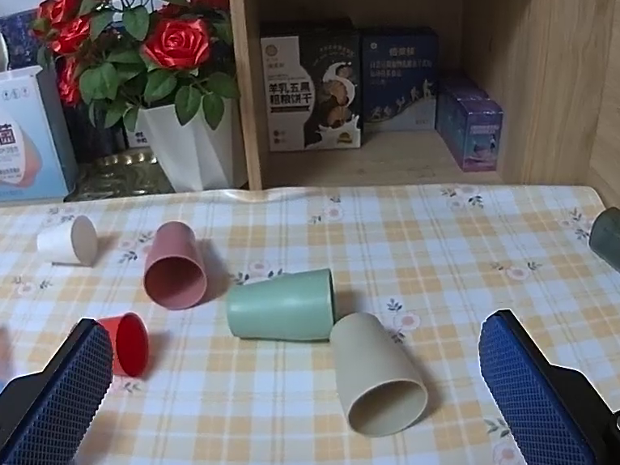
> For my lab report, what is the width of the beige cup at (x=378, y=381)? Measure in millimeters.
66
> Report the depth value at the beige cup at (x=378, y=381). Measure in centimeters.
37.8
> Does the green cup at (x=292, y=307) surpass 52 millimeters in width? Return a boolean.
True
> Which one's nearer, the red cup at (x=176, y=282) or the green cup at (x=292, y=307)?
green cup
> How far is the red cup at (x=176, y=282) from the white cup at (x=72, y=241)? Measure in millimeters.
154
